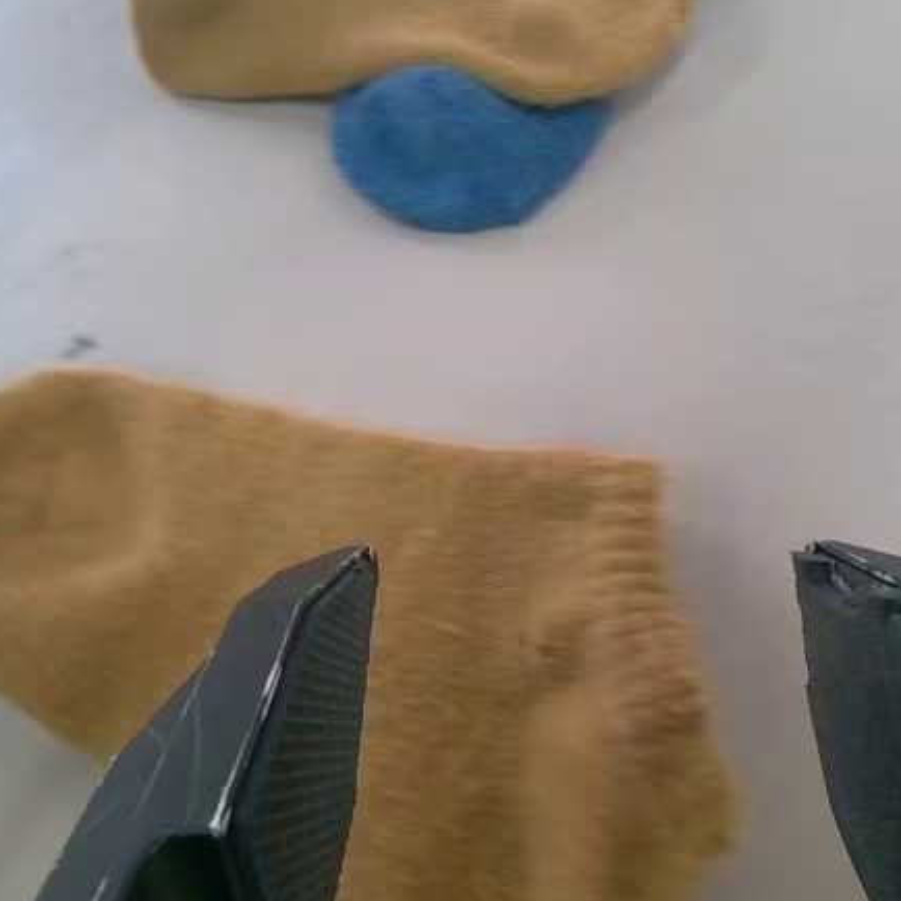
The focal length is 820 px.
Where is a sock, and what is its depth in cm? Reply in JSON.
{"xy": [447, 154], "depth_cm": 20.4}
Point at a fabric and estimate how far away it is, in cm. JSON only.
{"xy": [549, 46], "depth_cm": 21.1}
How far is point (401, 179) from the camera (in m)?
0.21
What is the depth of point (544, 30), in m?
0.21
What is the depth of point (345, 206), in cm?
22.0
